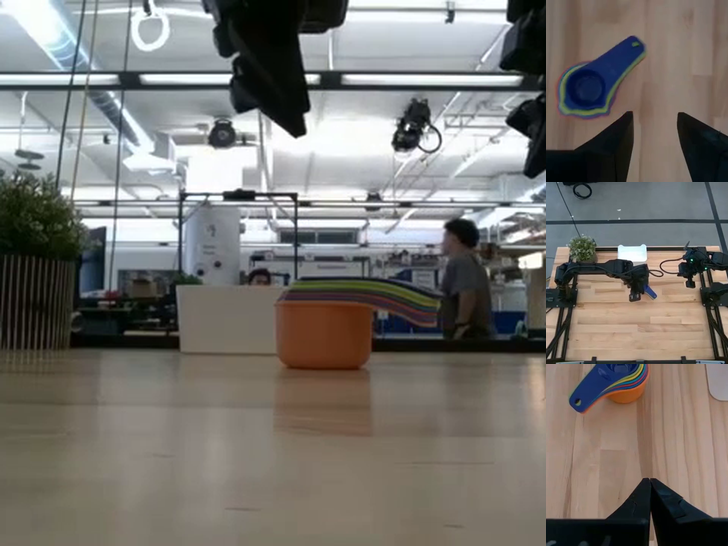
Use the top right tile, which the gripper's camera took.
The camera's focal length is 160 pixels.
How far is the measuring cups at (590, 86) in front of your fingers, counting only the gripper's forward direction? 11.8 centimeters.
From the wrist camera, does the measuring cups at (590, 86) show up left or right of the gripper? Left.
